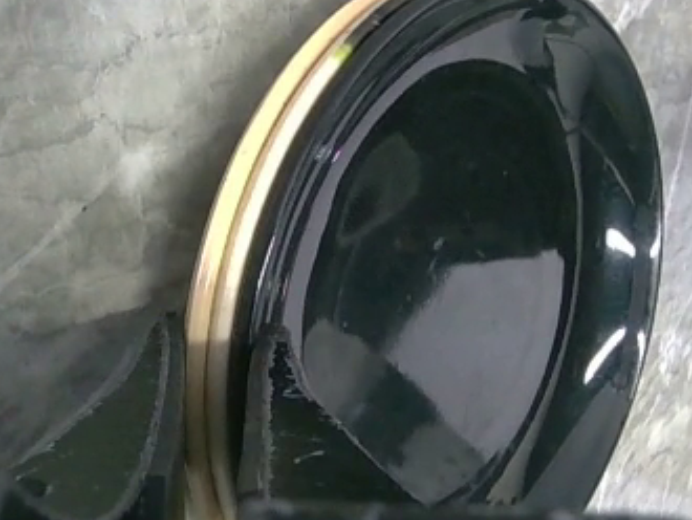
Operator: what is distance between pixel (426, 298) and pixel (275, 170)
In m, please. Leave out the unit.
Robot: 0.073
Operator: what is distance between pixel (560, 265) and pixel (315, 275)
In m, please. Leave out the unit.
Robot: 0.094
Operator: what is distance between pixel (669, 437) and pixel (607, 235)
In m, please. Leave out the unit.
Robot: 0.188
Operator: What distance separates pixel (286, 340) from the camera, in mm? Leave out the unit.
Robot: 128
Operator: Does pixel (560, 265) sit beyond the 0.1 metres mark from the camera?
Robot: Yep
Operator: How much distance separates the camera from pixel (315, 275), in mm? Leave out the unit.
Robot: 159
